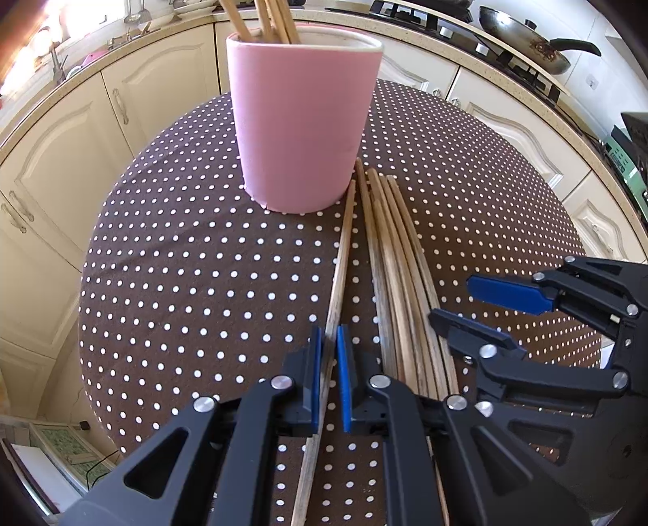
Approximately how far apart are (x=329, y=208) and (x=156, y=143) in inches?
7.63

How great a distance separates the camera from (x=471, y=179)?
7.95 inches

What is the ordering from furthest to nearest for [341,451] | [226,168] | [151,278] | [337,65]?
[226,168] → [151,278] → [341,451] → [337,65]

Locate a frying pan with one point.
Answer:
[526, 36]

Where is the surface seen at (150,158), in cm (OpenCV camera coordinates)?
(-16.4, -10.5, 17.2)

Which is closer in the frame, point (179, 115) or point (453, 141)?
point (453, 141)

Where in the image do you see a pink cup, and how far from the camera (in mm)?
[301,121], 100 mm

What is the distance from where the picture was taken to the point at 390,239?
0.151 m

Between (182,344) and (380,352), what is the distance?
0.351ft

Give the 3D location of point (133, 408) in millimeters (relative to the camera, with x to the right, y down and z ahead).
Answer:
(-108, 77, 91)

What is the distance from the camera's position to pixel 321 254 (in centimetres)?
14.8

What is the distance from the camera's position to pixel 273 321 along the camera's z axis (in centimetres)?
12.5

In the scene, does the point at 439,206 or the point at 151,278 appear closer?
the point at 151,278

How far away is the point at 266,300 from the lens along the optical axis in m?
0.130

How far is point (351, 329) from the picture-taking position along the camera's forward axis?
132 mm

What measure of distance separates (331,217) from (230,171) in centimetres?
8.7

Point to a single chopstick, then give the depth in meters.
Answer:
[344,242], 0.150 meters

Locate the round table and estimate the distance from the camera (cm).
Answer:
(182,263), 13.2 cm

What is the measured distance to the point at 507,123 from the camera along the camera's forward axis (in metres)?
0.371

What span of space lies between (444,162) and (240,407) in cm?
24.8

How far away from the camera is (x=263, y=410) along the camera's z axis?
2.45 inches
